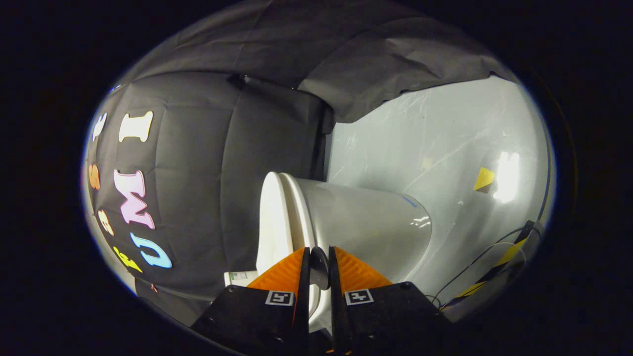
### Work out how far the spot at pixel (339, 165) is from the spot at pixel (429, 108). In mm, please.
483 millimetres

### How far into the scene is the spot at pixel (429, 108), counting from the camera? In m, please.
0.328 metres

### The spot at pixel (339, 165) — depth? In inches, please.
28.9 inches

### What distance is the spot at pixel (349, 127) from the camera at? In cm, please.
67.9 centimetres

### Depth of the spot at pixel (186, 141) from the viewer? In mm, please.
467 millimetres

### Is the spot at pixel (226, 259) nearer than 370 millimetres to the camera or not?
Nope

